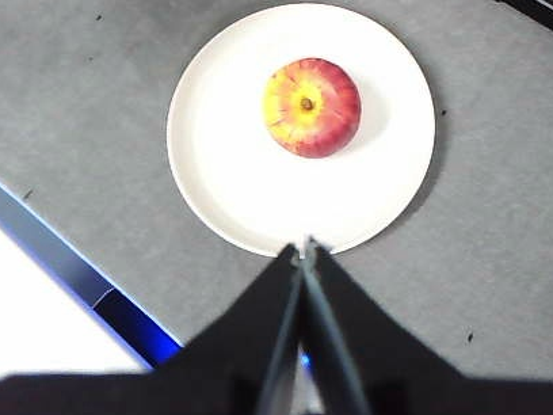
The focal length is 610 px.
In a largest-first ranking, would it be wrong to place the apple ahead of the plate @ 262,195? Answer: yes
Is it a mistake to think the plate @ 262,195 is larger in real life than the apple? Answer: no
